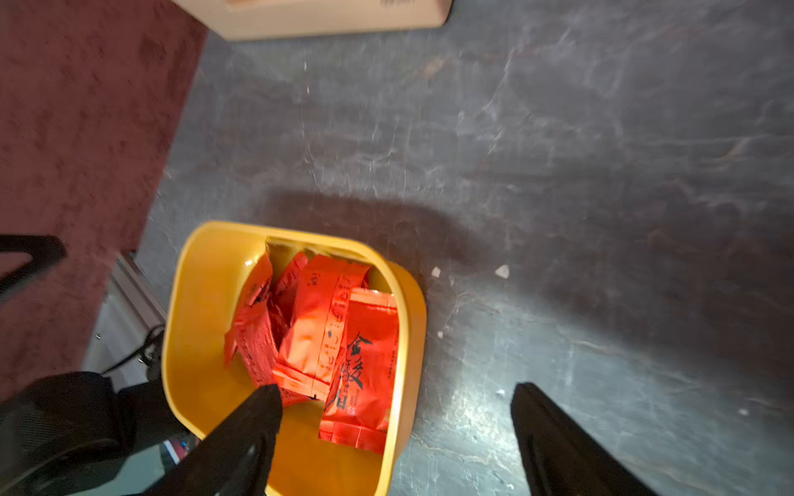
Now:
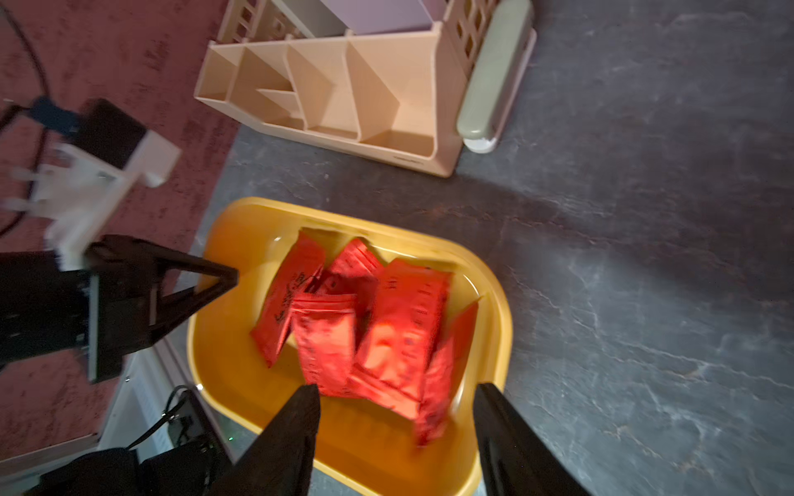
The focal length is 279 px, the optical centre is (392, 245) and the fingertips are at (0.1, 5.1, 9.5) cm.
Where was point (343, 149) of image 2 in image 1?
[323, 30]
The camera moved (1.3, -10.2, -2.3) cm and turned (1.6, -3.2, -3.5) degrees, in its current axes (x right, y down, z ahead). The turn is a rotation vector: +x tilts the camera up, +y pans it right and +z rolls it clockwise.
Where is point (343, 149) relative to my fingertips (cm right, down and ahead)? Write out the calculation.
In image 1: (323, 30)
Lens distortion: small
Without the rotation = (323, 30) rotated by (-1.6, 3.2, 3.5) degrees = (353, 41)
Disparity in y = 41 − 149 = -108 px
Pixels from centre = 41 − 245 = -204 px
Depth = (focal length × move down − pixels from centre × move ahead) / disparity = (279 × (-10.2) − (-204) × (-2.3)) / (-108) = (-2845.8 − 469.2) / (-108) = -3315 / (-108) = 30.7 cm
Right of the camera ≈ -5.4 cm
Down from the camera ≈ -9.8 cm
Offset = (right, down, depth) − fingertips = (-5.4, -9.8, 30.7) − (0.1, 5.1, 9.5) = (-5.5, -14.9, 21.2) cm
Between the fingers? no
